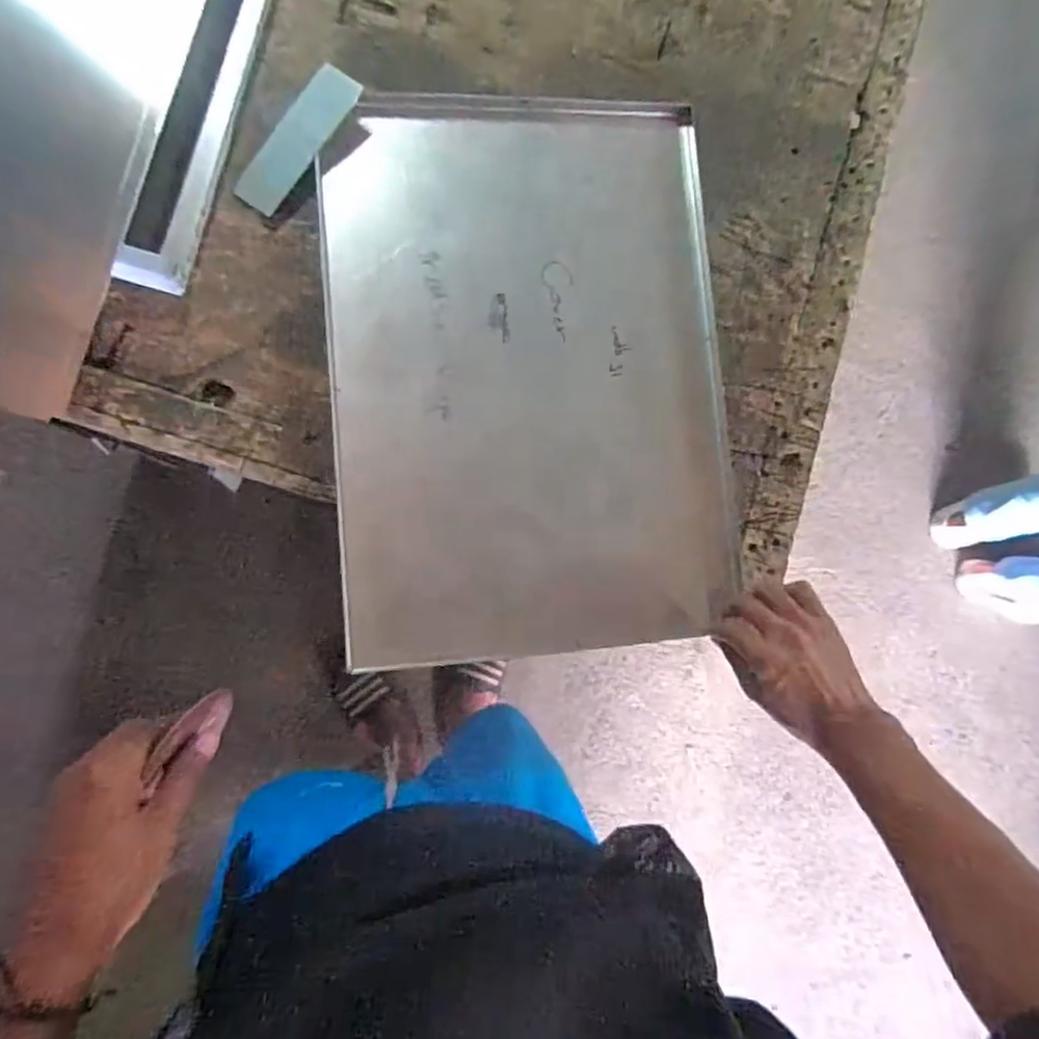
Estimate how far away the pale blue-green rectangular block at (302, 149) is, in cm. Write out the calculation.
Endpoints: (345, 73), (247, 206)
Physical size ≈ 14.1 cm
Size in the image = √((345 - 247)² + (206 - 73)²) = 165 px
Focal length ≈ 660 px
Depth = focal length × physical size / size in the image = 660 × 14.1 / 165 = 56.4 cm
